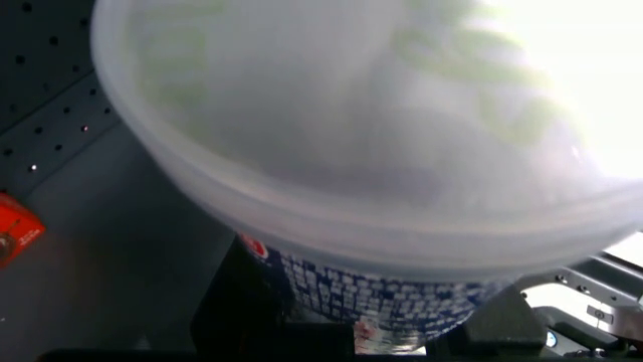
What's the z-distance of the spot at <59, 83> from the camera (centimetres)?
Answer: around 26.1 cm
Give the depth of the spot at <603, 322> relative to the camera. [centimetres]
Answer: around 37.2 cm
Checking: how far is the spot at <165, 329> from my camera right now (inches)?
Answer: around 9.1 in
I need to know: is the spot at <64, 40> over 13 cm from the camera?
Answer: yes
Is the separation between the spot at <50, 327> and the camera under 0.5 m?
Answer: yes
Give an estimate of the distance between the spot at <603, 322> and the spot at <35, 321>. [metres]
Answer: around 0.541 m
